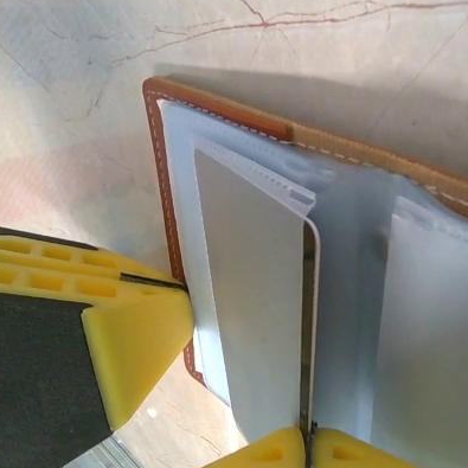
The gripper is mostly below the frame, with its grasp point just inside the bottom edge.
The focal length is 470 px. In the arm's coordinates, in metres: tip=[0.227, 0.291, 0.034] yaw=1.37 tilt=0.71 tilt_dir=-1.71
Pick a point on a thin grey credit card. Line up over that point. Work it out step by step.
Thin grey credit card: pixel (254, 314)
Spot straight below the gripper: (353, 412)
Error right in the picture ≈ -0.027 m
Error up in the picture ≈ 0.017 m
Picture right, in the arm's axes = (cos(yaw), sin(yaw)) = (cos(1.37), sin(1.37)) = (0.199, 0.980)
Picture up, in the arm's axes = (-sin(yaw), cos(yaw)) = (-0.980, 0.199)
Move = error right · picture right + error up · picture up = -0.027 · (0.199, 0.980) + 0.017 · (-0.980, 0.199) = (-0.022, -0.023) m
Goal = tip + move = (0.227, 0.291) + (-0.022, -0.023) = (0.205, 0.268) m
Distance to move = √((-0.022)² + (-0.023)²) = 0.032 m
Lined up before the move (within 0.02 m)? 0.032 ≥ 0.02, so no
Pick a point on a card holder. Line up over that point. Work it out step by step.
Card holder: pixel (449, 190)
Spot straight below the gripper: (353, 412)
Error right in the picture ≈ 0.012 m
Error up in the picture ≈ 0.051 m
Picture right, in the arm's axes = (cos(yaw), sin(yaw)) = (cos(1.37), sin(1.37)) = (0.199, 0.980)
Picture up, in the arm's axes = (-sin(yaw), cos(yaw)) = (-0.980, 0.199)
Move = error right · picture right + error up · picture up = 0.012 · (0.199, 0.980) + 0.051 · (-0.980, 0.199) = (-0.048, 0.022) m
Goal = tip + move = (0.227, 0.291) + (-0.048, 0.022) = (0.179, 0.313) m
Distance to move = √((-0.048)² + 0.022²) = 0.053 m
Lined up before the move (within 0.02 m)? 0.053 ≥ 0.02, so no
